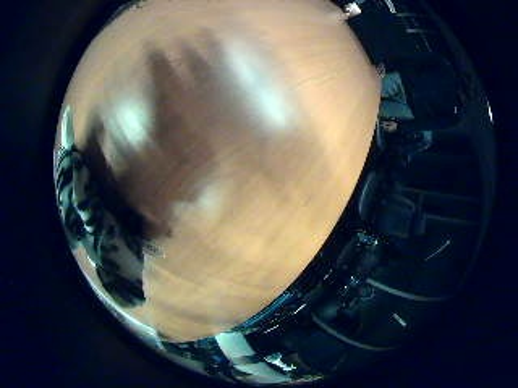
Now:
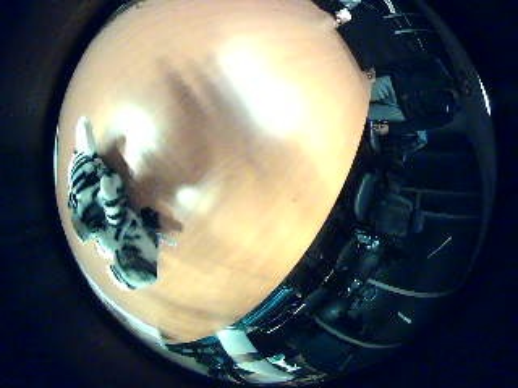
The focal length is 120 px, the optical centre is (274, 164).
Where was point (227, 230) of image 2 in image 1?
[229, 237]
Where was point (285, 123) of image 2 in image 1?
[298, 115]
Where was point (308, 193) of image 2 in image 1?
[319, 194]
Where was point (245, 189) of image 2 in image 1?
[250, 191]
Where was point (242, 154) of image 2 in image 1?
[247, 149]
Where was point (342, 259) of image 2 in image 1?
[342, 258]
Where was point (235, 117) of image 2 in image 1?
[241, 104]
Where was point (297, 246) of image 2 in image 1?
[304, 251]
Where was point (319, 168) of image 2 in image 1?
[332, 168]
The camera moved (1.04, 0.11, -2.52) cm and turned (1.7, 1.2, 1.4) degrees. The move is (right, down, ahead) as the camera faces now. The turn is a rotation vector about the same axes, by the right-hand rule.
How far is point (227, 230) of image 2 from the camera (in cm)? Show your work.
Same point in image 1: (229, 237)
Lens distortion: too large to triangulate
Depth ≈ 14.1 cm
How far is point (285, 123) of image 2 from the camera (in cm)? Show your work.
Same point in image 1: (298, 115)
Lens distortion: small
With the camera's turn undone = (298, 115) rotated by (-1.7, -1.2, -1.4) degrees = (294, 119)
Parallax in x = 294 - 285 = 9 px, too small to triangulate
Depth ≈ 18.6 cm
